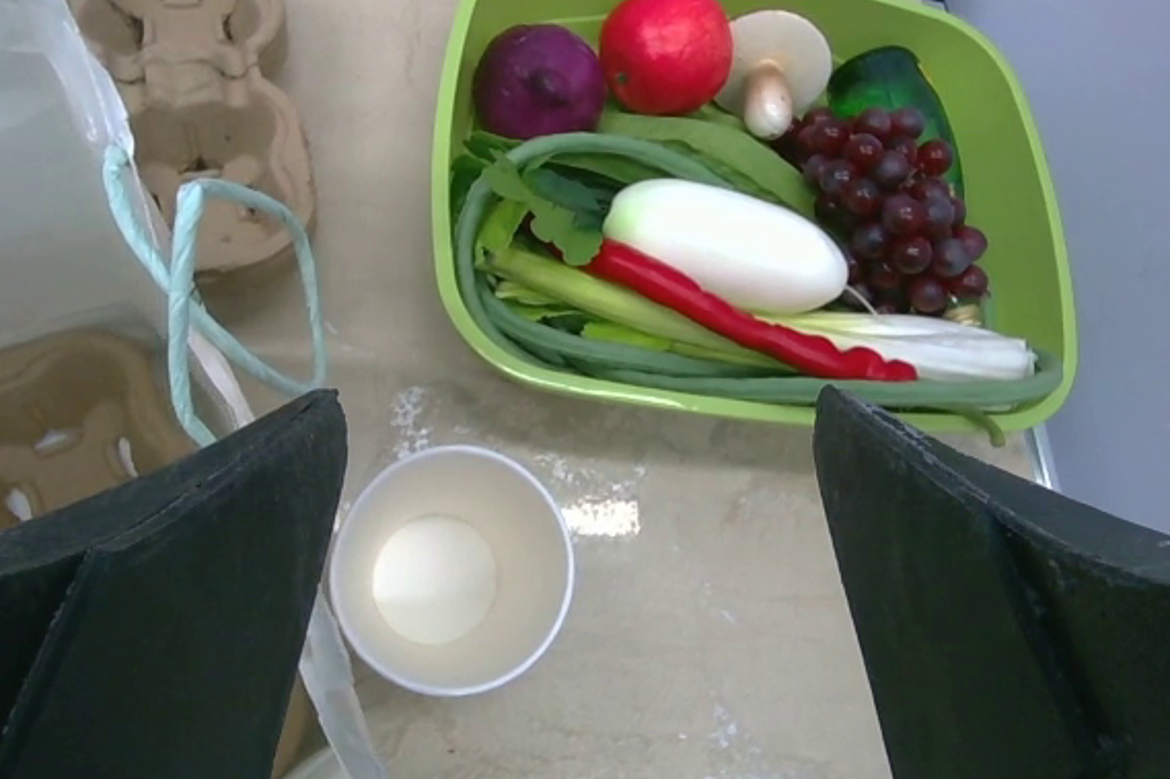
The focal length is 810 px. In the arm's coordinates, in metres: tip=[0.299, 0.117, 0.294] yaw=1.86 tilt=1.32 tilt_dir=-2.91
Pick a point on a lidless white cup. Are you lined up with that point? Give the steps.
Lidless white cup: at (451, 572)
Spot straight below the gripper: (465, 580)
Gap right in the image ≈ -0.007 m
Gap up in the image ≈ 0.004 m
Image right, in the arm's axes = (cos(yaw), sin(yaw)) = (cos(1.86), sin(1.86)) = (-0.285, 0.958)
Image up, in the arm's axes = (-sin(yaw), cos(yaw)) = (-0.958, -0.285)
Move = gap right × image right + gap up × image up = -0.007 × (-0.285, 0.958) + 0.004 × (-0.958, -0.285) = (-0.002, -0.008) m
New position = tip + move = (0.299, 0.117) + (-0.002, -0.008) = (0.297, 0.109) m
Distance to move = √((-0.002)² + (-0.008)²) = 0.008 m
Lined up (within 0.02 m)? 0.008 < 0.02, so yes
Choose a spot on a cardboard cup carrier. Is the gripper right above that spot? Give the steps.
Cardboard cup carrier: at (25, 424)
Spot straight below the gripper: (465, 580)
Gap right in the image ≈ -0.199 m
Gap up in the image ≈ 0.057 m
Image right, in the arm's axes = (cos(yaw), sin(yaw)) = (cos(1.86), sin(1.86)) = (-0.285, 0.958)
Image up, in the arm's axes = (-sin(yaw), cos(yaw)) = (-0.958, -0.285)
Move = gap right × image right + gap up × image up = -0.199 × (-0.285, 0.958) + 0.057 × (-0.958, -0.285) = (0.002, -0.207) m
New position = tip + move = (0.299, 0.117) + (0.002, -0.207) = (0.301, -0.090) m
Distance to move = √(0.002² + (-0.207)²) = 0.207 m
Lined up (within 0.02 m)? 0.207 ≥ 0.02, so no
